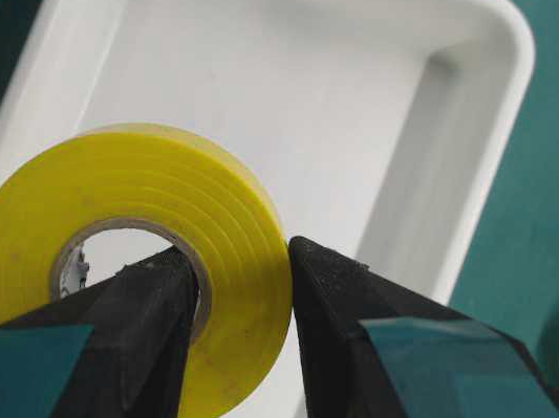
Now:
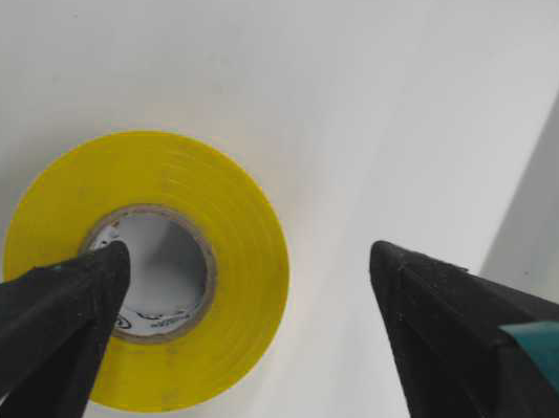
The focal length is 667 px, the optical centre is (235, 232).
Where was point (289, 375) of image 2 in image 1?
hidden
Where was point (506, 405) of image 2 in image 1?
on the gripper
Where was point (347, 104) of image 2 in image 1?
[281, 159]
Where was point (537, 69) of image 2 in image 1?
[384, 138]
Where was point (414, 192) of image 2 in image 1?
[320, 206]
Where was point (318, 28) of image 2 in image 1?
[264, 119]
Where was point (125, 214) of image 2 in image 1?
moved
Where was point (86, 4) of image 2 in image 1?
[139, 108]
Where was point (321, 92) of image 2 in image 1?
[266, 153]
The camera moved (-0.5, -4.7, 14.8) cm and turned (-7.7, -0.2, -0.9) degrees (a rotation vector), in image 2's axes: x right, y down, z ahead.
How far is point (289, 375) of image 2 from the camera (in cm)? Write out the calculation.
Same point in image 1: hidden, so can't triangulate
Depth ≈ 19.8 cm
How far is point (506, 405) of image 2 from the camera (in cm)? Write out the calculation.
Same point in image 1: it moves with the camera, so can't triangulate
Depth ≈ 9.4 cm
